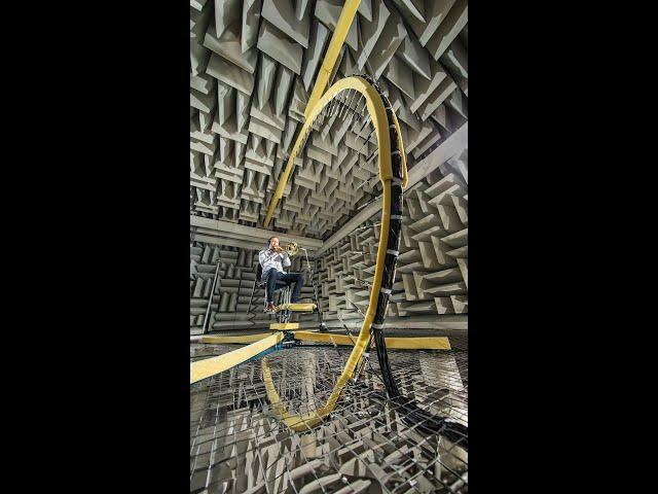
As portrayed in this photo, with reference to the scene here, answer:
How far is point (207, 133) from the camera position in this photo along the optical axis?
3.13 meters

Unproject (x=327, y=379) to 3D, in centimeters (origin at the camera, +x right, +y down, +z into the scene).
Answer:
(-1, 74, 142)

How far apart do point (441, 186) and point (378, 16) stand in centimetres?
177

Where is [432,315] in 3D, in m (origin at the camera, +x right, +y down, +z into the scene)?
(1.34, 0.88, 3.28)

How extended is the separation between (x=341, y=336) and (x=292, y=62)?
2588 mm

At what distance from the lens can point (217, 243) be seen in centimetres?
530

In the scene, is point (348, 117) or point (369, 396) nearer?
point (369, 396)

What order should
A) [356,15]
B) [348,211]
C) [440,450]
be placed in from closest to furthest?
[440,450]
[356,15]
[348,211]

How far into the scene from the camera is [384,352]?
40.9 inches

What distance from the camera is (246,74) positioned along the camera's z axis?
2.50 meters

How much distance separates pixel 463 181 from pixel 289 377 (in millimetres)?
2637

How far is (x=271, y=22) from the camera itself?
6.55 feet

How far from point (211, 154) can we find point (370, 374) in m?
3.26

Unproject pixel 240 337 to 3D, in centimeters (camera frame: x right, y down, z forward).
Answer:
(-117, 119, 335)

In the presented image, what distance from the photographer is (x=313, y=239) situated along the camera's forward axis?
5.99m

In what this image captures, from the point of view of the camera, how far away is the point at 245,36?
205cm

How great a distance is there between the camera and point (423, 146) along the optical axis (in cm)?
300

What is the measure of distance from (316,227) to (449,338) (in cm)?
372

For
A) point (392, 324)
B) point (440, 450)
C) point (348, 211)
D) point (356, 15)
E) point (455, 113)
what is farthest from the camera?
point (348, 211)

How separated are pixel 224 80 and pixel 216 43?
32 cm

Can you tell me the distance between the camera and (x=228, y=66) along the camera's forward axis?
243 centimetres

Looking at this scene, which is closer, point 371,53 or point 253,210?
point 371,53
